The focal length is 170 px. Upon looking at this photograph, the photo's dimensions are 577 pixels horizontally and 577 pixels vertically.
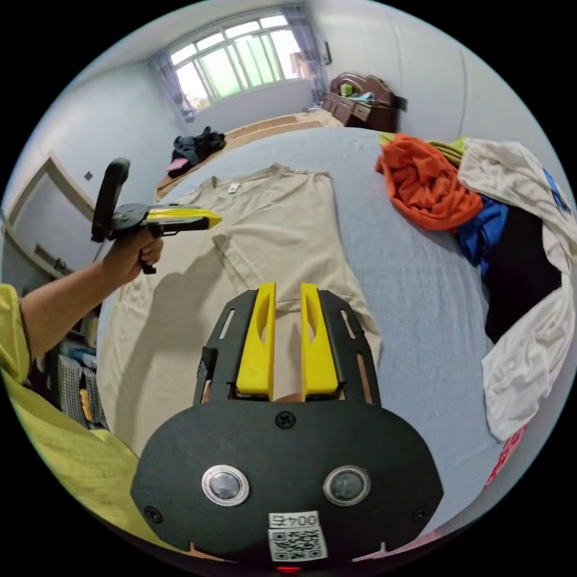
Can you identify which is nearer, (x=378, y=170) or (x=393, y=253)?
(x=393, y=253)

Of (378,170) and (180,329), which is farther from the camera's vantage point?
(378,170)

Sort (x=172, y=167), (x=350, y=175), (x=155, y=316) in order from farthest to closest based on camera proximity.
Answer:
(x=172, y=167) → (x=350, y=175) → (x=155, y=316)

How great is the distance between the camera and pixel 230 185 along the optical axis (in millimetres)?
473

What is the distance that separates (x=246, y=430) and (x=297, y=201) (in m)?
0.417

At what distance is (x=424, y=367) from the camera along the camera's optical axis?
0.614 ft

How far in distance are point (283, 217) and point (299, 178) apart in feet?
0.571

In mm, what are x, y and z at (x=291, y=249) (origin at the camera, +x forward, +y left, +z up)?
(307, -2, 83)

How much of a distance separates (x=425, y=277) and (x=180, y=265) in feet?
1.736

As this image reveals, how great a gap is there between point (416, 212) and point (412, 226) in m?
0.032

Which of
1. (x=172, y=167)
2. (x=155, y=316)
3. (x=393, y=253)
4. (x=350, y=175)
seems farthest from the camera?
(x=172, y=167)

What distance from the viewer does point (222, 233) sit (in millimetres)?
370

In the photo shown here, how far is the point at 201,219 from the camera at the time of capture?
0.795 ft

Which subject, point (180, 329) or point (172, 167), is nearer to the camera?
point (180, 329)

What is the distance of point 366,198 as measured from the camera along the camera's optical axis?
1.098 feet

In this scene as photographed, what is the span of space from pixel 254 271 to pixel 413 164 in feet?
1.379

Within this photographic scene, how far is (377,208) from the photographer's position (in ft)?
1.036

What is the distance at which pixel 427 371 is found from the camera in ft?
0.603

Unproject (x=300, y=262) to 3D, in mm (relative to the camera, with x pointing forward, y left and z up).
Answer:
(290, -18, 54)

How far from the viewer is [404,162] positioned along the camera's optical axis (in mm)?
251

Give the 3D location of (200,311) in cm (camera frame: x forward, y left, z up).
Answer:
(29.6, 17.4, -3.6)

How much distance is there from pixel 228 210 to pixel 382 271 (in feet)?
1.328

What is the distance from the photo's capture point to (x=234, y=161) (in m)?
0.579
